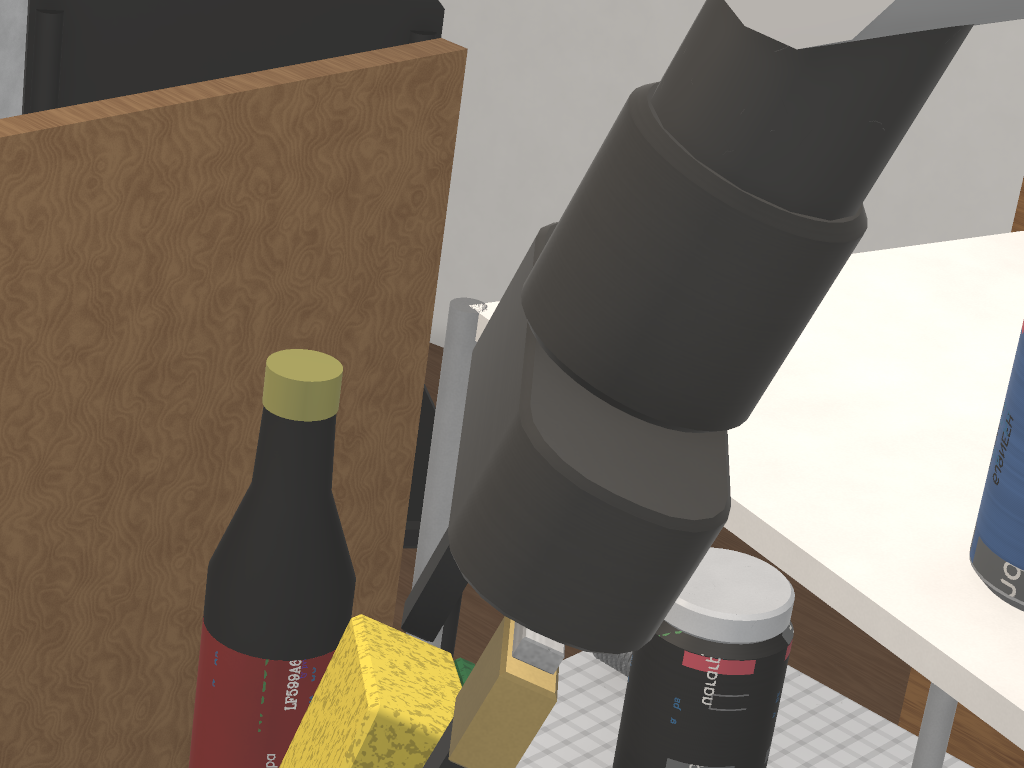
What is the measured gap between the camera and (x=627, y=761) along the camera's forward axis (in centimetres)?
115.4

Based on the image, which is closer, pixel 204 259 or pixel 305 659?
pixel 305 659

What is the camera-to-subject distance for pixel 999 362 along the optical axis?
0.873 m

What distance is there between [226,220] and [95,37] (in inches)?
52.34

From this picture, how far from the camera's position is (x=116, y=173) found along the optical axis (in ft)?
3.993

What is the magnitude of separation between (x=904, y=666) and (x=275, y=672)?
7.571 feet

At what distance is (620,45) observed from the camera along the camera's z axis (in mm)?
3629

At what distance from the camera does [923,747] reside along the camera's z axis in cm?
110.3

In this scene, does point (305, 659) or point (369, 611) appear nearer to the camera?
point (305, 659)

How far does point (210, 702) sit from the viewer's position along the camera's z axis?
1.037m

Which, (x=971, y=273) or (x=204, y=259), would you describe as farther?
(x=204, y=259)

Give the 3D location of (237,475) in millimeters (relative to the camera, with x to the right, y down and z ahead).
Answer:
(-146, 49, 1365)

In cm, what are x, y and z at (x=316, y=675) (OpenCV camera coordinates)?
(-7.9, 11.7, 102.8)

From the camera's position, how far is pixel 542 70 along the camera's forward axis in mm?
3709

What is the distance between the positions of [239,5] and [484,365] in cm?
203.1

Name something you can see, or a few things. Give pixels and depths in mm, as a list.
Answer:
- bottle (275,577): 1007 mm

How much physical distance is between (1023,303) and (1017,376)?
0.774ft

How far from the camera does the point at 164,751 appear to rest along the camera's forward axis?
140.7cm
